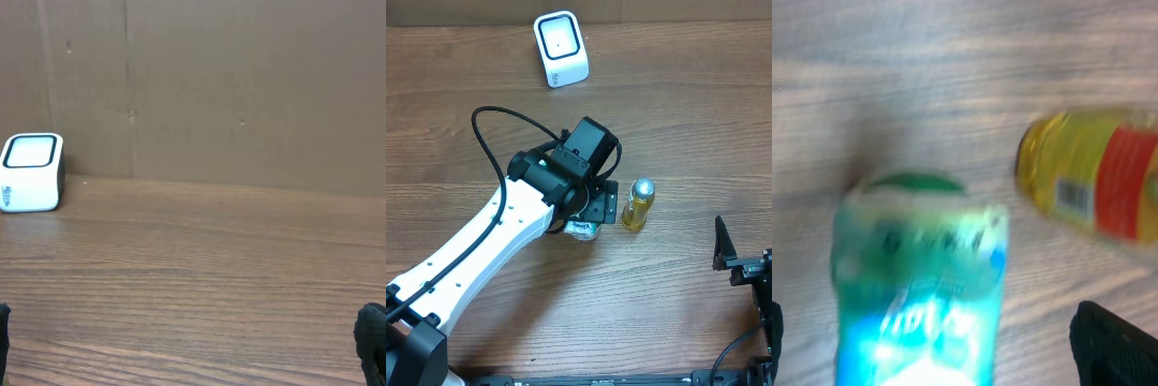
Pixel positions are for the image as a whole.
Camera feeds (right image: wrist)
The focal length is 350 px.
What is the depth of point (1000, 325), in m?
0.233
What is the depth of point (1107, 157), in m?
0.136
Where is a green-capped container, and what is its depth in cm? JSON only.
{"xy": [920, 281], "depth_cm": 9.5}
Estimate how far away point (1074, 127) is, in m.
0.166
